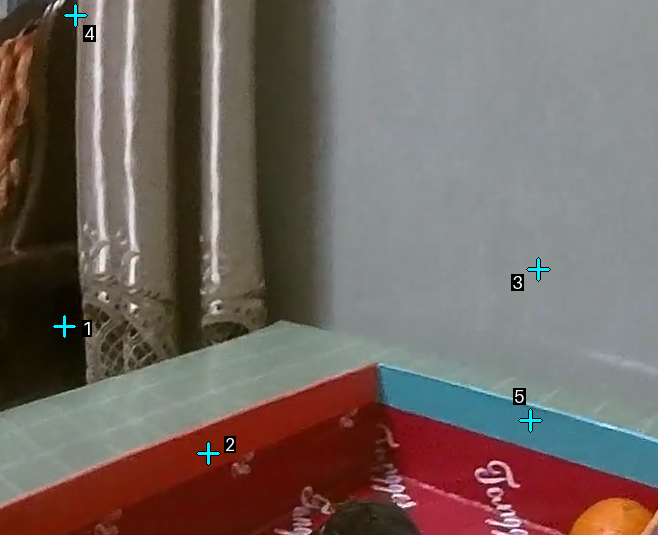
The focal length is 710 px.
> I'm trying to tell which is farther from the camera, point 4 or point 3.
point 4
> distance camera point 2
about 10.9 inches
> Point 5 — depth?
about 11.9 inches
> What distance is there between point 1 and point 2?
about 21.5 inches
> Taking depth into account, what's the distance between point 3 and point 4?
about 22.7 inches
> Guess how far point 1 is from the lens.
about 30.0 inches
